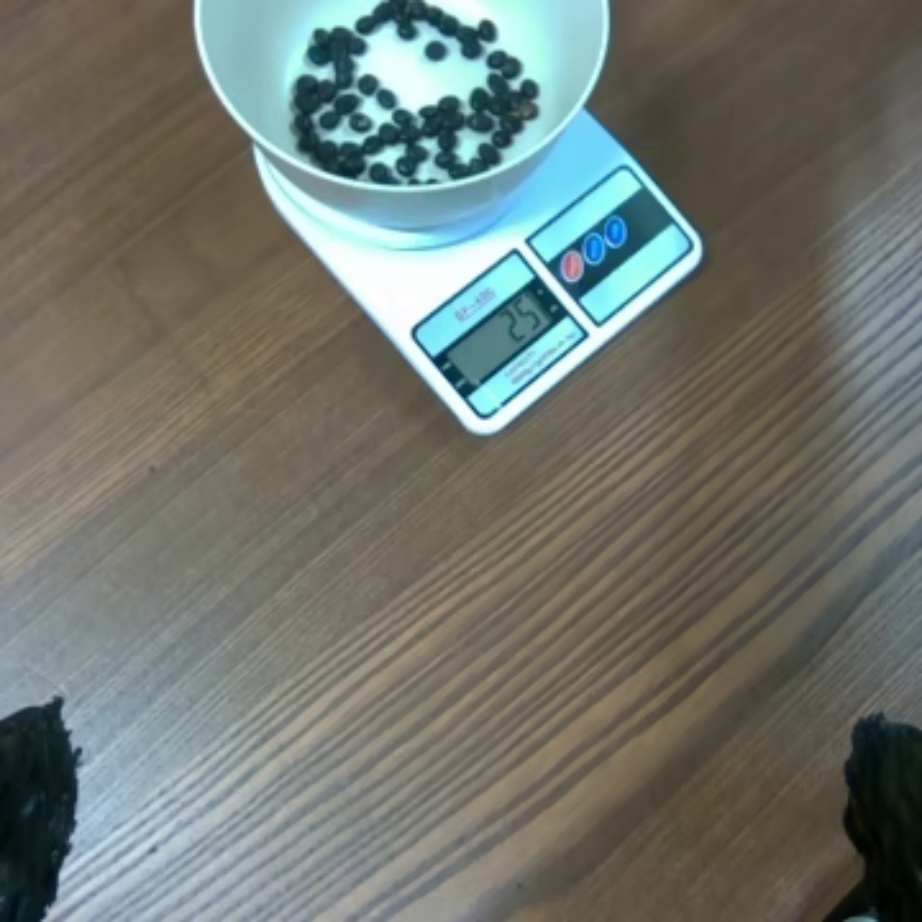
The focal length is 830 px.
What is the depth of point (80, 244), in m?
0.41
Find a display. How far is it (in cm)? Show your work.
Position in the image: (518, 321)
Edges: (459, 372), (540, 305)
Apparent span = √((540 − 459)² + (372 − 305)²) = 105 px
Actual span ≈ 5.1 cm
Distance = focal length × actual span ÷ apparent span = 830 × 5.1 ÷ 105 = 40.3 cm
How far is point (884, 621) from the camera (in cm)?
39.5
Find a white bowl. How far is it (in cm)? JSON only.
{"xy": [257, 90], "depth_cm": 36.2}
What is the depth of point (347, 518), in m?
0.39
